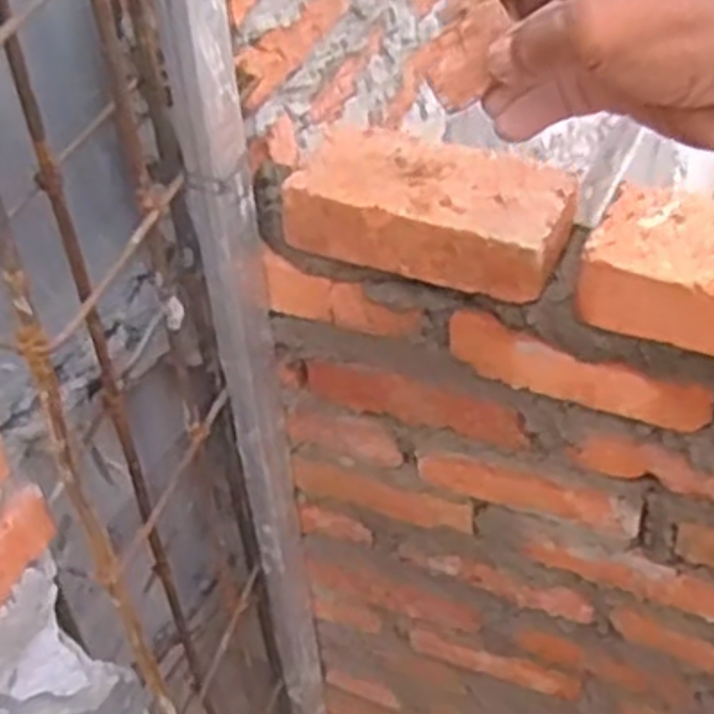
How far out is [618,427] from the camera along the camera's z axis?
60.8 centimetres

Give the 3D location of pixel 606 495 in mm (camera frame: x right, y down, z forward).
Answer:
(156, 87, 653)

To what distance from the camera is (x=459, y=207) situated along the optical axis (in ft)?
1.903

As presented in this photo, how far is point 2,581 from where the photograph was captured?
21.54 inches

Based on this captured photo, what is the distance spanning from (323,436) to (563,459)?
17.7cm

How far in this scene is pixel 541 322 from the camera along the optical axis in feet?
1.900

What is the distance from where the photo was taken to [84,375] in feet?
2.277

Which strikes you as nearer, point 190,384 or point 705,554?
point 705,554

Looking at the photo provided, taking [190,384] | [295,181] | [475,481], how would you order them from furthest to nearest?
[190,384] > [475,481] > [295,181]

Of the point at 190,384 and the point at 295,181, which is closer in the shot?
the point at 295,181

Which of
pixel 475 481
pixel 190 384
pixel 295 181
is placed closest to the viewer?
pixel 295 181

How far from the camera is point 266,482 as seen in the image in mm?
747

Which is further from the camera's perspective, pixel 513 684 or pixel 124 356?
pixel 513 684

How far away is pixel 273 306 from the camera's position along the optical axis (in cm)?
66.7

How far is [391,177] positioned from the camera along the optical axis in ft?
1.982

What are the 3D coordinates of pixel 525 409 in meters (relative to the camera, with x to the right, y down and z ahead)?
(0.102, 0.032, 0.635)

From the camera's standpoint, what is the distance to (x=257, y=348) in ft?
2.211

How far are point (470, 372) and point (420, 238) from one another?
96mm

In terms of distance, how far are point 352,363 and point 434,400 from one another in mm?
58

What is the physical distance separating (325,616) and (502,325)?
0.406 metres

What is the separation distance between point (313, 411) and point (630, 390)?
23.1 cm

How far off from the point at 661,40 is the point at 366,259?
0.854ft

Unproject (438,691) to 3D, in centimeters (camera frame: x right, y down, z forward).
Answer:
(7.2, 29.6, 91.4)
